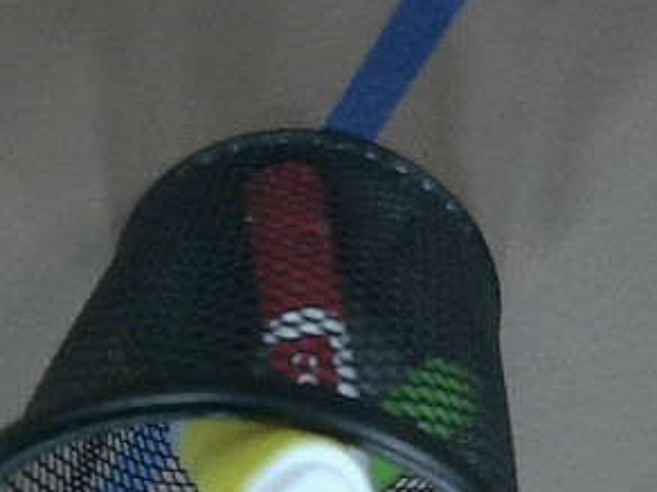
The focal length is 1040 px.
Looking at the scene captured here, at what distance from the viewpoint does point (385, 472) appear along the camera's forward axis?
0.141 meters

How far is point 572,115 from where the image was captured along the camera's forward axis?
0.200 meters

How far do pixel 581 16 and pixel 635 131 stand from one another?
2.5cm

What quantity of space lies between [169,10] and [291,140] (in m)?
0.032

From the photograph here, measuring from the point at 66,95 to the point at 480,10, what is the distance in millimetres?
80

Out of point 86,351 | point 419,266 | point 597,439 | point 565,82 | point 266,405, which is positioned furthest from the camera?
point 597,439

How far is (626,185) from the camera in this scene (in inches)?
8.08

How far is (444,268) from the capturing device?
0.596ft

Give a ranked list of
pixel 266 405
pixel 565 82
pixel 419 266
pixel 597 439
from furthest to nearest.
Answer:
pixel 597 439 → pixel 565 82 → pixel 419 266 → pixel 266 405

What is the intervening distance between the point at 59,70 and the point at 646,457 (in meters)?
0.150

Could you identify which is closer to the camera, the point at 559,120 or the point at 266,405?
the point at 266,405

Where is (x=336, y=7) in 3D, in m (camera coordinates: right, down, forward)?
(0.002, -0.043, 0.195)

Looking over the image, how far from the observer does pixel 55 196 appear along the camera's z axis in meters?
0.216

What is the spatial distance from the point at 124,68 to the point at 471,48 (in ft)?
0.214

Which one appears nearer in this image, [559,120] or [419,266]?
[419,266]

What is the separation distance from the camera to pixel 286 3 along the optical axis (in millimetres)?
196

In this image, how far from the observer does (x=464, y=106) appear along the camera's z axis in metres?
0.201

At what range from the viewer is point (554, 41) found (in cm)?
19.4

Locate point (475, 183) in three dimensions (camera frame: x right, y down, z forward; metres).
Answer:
(0.029, -0.012, 0.207)

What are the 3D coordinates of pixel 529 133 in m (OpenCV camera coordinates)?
(0.039, -0.021, 0.202)

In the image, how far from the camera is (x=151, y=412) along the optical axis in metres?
0.121

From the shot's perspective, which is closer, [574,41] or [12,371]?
[574,41]
